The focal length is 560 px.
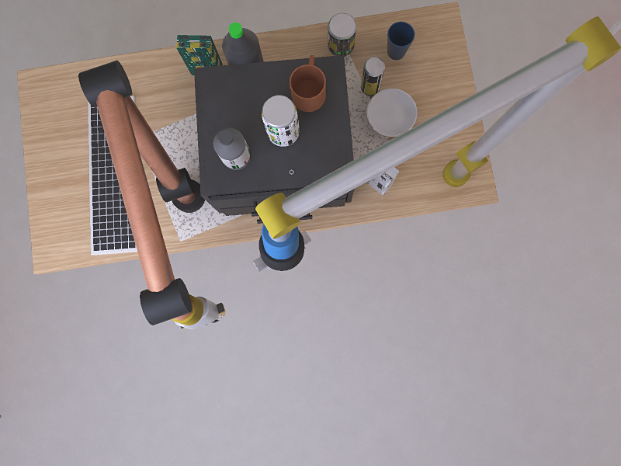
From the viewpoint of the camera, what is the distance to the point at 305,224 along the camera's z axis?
148.5cm

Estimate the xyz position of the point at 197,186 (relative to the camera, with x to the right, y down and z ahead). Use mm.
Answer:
(-299, -124, 1471)

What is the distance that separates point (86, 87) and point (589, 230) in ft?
6.672

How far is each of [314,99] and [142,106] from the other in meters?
0.580

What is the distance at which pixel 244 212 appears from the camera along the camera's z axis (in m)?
1.449

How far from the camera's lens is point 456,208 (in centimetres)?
148.5

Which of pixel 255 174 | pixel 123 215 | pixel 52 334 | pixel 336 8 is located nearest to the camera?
pixel 255 174

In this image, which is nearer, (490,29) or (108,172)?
(108,172)

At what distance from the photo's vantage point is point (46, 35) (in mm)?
2466

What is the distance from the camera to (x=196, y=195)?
1467 mm

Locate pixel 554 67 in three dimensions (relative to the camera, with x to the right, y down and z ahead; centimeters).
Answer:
(35.4, -23.9, 80.4)

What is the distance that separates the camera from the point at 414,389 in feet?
7.270

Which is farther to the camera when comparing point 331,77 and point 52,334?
point 52,334

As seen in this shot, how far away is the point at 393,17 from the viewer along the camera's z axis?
1.559m

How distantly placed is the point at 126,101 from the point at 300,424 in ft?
5.137

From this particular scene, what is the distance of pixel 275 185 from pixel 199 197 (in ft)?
0.964

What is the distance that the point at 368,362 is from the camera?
2.235 m
